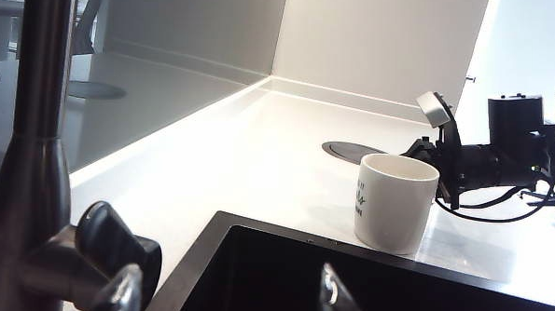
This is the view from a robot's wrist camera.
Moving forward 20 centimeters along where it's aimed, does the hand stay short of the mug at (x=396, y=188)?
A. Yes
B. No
A.
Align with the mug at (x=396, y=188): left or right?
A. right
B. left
A.
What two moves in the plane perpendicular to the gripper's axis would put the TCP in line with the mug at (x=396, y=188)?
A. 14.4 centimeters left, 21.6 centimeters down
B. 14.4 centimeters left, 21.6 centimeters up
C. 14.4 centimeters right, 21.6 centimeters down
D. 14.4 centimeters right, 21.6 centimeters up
C.
